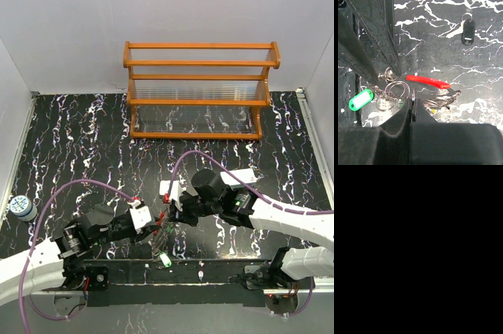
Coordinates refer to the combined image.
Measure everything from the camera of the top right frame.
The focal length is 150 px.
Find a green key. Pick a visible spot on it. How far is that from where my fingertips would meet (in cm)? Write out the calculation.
Where the fingertips would meet: at (413, 101), depth ≈ 14.9 cm
Green key: at (361, 99), depth ≈ 25.1 cm
Ahead = object depth - fingertip depth = 25.1 - 14.9 = 10.2 cm
Right of the fingertips ≈ -9.3 cm
Down from the fingertips ≈ 0.9 cm
Straight-line distance = √(ahead² + right² + down²) = √(10.2² + (-9.3)² + 0.9²) = 13.8 cm
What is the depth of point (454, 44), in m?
0.27
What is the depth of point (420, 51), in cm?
26.5
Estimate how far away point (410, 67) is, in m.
0.26
